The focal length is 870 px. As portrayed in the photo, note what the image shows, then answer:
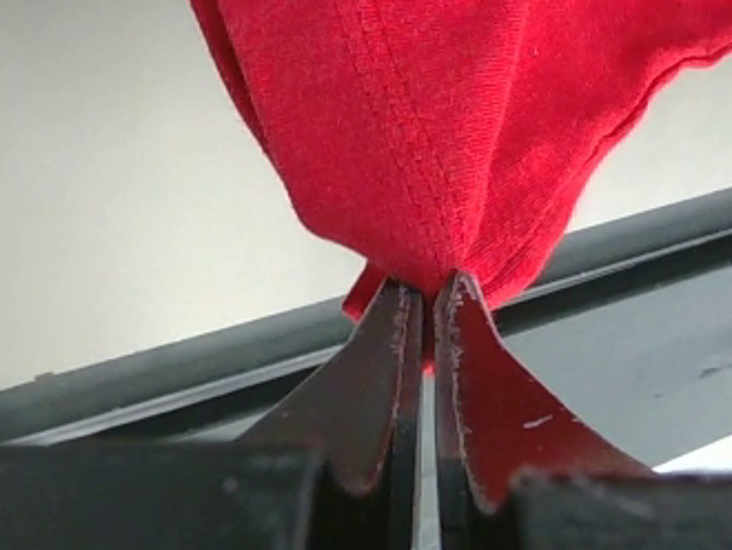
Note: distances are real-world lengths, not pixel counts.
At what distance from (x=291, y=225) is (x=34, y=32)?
9.4 centimetres

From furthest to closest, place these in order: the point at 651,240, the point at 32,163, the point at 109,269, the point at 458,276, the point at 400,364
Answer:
the point at 651,240 → the point at 109,269 → the point at 32,163 → the point at 458,276 → the point at 400,364

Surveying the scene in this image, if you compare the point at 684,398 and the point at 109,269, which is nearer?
the point at 109,269

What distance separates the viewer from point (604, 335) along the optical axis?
35.8 cm

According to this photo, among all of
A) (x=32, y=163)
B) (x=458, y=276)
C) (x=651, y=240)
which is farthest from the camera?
(x=651, y=240)

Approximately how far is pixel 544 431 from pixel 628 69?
0.612 ft

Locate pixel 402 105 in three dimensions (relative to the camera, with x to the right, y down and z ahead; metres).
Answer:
(0.006, -0.028, 0.139)

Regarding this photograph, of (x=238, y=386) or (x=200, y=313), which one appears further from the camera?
(x=238, y=386)

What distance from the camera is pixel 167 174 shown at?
0.242 meters

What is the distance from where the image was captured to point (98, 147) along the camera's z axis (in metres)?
0.230

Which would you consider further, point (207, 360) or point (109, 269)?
point (207, 360)

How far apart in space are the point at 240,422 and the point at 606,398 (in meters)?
0.166

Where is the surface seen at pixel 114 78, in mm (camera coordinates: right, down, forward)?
(-64, -50, 220)

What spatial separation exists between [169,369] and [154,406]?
18 mm

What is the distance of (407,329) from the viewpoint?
116mm

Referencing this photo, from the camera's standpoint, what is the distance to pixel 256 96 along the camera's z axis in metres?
0.146

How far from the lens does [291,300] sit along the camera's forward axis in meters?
0.286

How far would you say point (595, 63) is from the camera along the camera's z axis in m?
0.234

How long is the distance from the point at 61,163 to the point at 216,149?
4.1 centimetres

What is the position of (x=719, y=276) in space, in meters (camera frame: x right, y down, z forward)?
(0.153, 0.001, 0.366)

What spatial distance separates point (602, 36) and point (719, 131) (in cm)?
10.8

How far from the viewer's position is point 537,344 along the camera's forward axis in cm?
34.4

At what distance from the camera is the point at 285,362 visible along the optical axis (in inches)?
12.12
